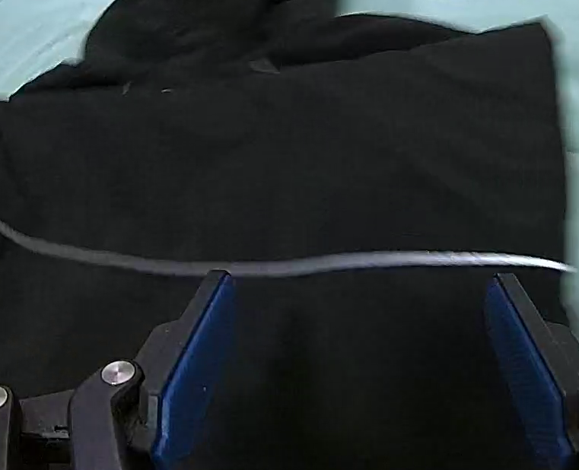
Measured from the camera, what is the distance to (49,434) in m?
0.075

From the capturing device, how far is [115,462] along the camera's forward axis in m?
0.063

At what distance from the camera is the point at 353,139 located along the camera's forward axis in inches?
8.66

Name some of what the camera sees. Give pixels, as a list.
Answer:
- black hooded jacket (290, 155)

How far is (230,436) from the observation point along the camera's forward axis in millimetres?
174

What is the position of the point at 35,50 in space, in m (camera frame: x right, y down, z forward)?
(-0.326, -0.211, 0.488)

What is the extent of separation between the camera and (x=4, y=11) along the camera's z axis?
598 mm

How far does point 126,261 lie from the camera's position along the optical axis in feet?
0.736

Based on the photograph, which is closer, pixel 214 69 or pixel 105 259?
pixel 105 259

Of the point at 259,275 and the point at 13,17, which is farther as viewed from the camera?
the point at 13,17

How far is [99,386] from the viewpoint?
8.0cm

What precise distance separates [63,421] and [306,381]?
0.366ft

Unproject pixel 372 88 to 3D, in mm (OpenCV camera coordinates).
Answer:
(42, -75, 230)

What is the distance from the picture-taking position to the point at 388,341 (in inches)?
6.92

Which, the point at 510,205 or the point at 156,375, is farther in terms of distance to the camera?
the point at 510,205

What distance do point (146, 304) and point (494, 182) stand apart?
17.0 cm

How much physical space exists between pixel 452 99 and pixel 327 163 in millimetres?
72

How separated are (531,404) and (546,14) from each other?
318 millimetres
